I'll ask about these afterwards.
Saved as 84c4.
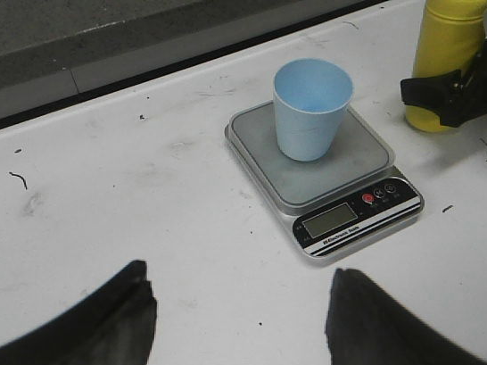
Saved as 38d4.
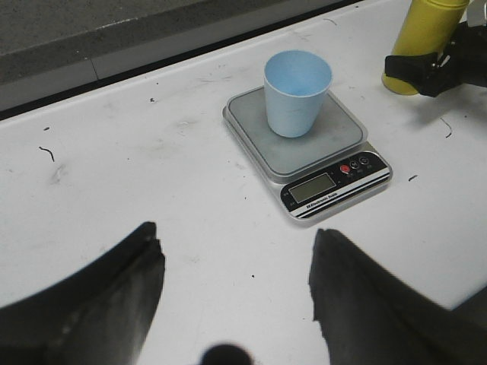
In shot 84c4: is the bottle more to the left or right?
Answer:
Right.
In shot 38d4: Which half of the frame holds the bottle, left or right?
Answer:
Right.
